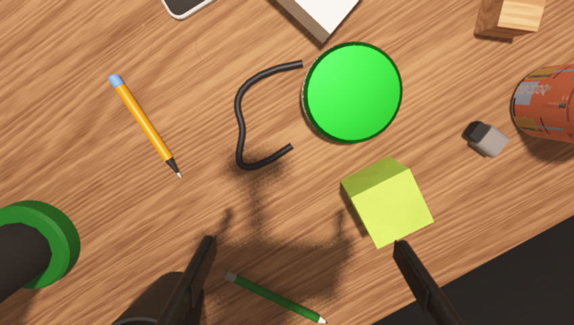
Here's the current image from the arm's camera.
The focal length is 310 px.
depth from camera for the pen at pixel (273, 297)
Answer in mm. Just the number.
333
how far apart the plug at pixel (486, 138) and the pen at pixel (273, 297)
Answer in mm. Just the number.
262
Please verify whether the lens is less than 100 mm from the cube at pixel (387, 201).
no
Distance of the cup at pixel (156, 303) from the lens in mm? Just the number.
270
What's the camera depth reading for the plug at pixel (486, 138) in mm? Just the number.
288
